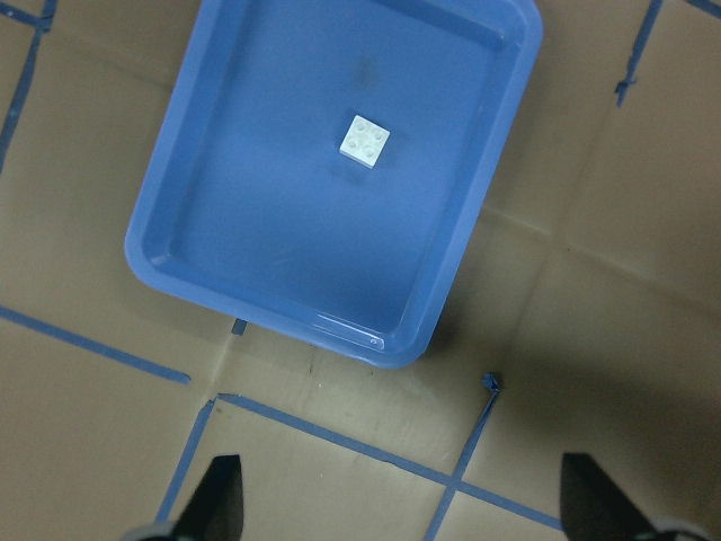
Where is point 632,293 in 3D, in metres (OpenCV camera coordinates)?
(0.240, 0.019, 0.466)

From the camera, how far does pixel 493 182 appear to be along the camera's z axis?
0.461m

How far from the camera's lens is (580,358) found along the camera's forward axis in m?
0.472

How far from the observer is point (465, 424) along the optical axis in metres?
0.472

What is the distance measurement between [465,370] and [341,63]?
285 millimetres

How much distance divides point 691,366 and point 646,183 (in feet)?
0.566

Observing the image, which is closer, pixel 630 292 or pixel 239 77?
pixel 239 77

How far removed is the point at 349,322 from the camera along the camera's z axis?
0.456 metres

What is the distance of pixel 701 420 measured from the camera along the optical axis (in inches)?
19.07

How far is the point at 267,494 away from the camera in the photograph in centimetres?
47.1

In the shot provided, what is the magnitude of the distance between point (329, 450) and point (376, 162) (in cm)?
25.5

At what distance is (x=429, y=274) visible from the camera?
0.438m

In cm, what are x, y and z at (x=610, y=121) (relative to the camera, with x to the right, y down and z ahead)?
(21.6, -13.3, 45.8)

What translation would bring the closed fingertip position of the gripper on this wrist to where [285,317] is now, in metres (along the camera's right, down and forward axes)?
(-0.074, -0.022, 0.253)

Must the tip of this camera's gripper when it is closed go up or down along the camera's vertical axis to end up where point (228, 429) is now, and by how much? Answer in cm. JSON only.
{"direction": "down", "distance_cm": 8.2}

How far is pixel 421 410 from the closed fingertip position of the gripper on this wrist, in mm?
319

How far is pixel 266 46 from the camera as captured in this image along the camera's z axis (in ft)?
1.395

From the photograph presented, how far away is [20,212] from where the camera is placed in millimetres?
446

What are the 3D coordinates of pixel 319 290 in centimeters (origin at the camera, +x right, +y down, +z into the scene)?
(-3.8, 1.5, 45.1)

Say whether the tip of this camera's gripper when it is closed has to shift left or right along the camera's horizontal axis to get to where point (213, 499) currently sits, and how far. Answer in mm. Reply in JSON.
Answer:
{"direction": "left", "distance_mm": 47}

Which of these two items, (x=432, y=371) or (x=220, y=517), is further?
(x=432, y=371)

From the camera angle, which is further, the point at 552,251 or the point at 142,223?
the point at 552,251

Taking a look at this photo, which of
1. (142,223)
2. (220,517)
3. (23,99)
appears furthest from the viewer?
(23,99)

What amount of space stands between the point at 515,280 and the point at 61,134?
409mm

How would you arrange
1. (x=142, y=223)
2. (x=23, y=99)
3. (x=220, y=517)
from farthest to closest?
1. (x=23, y=99)
2. (x=142, y=223)
3. (x=220, y=517)

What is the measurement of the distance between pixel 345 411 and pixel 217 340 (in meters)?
0.129

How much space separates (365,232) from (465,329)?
0.412 feet
